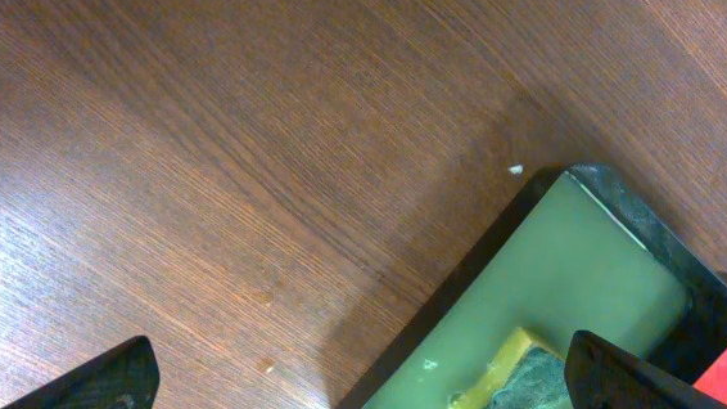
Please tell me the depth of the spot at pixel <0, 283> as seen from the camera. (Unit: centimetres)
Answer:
The depth is 26.5 centimetres.
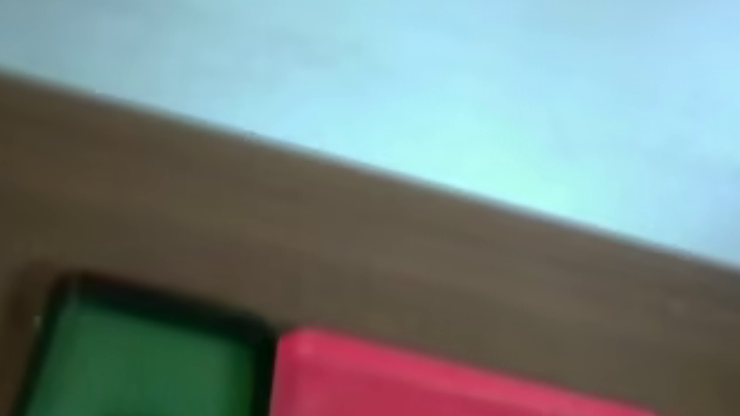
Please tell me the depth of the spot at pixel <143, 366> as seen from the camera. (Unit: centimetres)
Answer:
The depth is 58.7 centimetres.
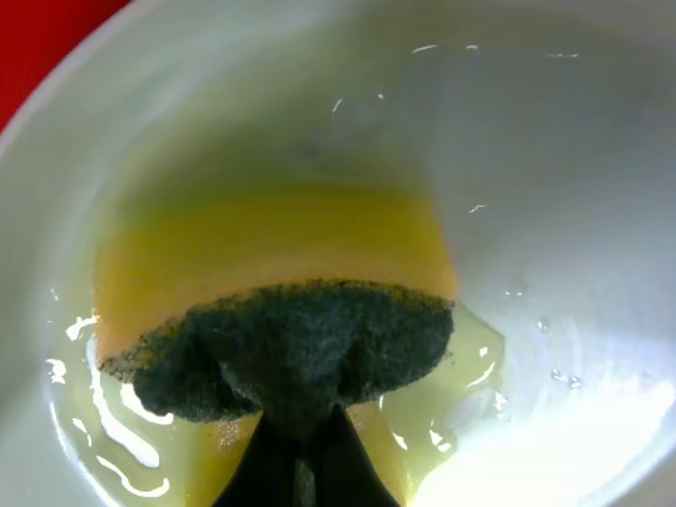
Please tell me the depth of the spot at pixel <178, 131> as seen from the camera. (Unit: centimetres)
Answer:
The depth is 7.1 centimetres.
